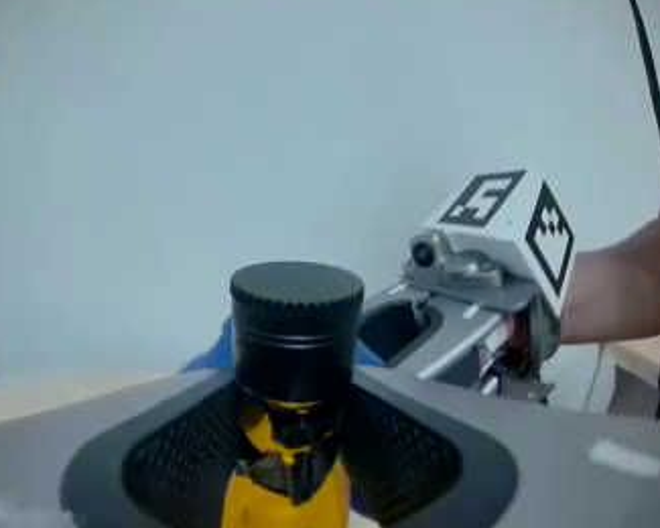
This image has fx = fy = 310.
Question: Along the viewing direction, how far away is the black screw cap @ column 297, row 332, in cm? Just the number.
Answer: 8.0

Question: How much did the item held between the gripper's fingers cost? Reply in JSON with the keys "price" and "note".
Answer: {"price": null, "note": "The photo can't show what the item cost."}

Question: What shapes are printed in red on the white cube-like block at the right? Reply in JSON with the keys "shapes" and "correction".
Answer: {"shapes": "square-framed marker patterns", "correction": "The markings on the white block are black, not red."}

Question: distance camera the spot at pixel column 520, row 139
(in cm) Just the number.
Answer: 69.3

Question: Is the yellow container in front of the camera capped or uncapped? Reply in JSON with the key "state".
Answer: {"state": "capped"}

